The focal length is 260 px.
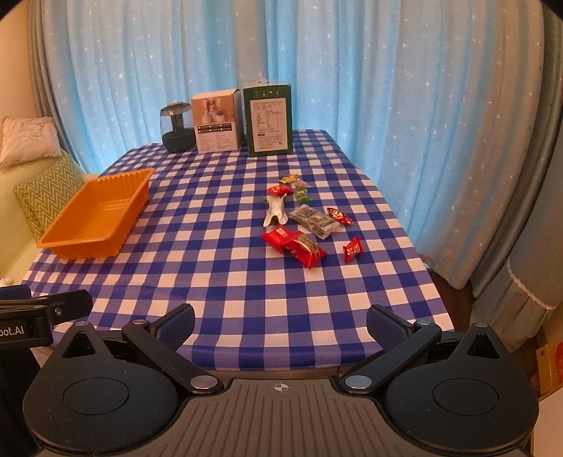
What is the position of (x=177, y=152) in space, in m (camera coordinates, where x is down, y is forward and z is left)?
(-0.308, 0.808, 0.351)

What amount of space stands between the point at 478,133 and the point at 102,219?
1355 mm

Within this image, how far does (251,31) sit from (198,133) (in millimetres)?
421

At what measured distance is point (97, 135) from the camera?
1.17m

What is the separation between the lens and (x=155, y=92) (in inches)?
37.95

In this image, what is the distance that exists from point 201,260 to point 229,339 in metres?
0.16

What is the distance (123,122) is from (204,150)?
0.72m

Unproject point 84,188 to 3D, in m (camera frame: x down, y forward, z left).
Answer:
(-0.141, 0.523, 0.502)

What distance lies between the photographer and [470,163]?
2.971 feet

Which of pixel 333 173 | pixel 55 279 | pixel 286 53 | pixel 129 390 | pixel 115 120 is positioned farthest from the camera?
pixel 115 120

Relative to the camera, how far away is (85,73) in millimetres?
900

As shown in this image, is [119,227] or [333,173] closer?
[119,227]

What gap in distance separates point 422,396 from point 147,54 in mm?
1331

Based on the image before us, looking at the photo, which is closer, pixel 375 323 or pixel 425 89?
pixel 375 323

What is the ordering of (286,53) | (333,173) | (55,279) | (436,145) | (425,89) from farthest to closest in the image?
(436,145)
(286,53)
(425,89)
(333,173)
(55,279)

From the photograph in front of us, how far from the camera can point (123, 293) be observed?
0.36m

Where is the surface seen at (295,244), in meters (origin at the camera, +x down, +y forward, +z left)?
(0.002, 0.391, -0.021)

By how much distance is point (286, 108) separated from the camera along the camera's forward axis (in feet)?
2.11

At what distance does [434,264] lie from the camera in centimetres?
131.2

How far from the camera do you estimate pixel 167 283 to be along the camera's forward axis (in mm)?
377

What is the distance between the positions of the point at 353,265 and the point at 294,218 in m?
0.14

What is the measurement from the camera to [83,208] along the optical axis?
1.678ft

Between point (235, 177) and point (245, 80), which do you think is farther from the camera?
point (245, 80)
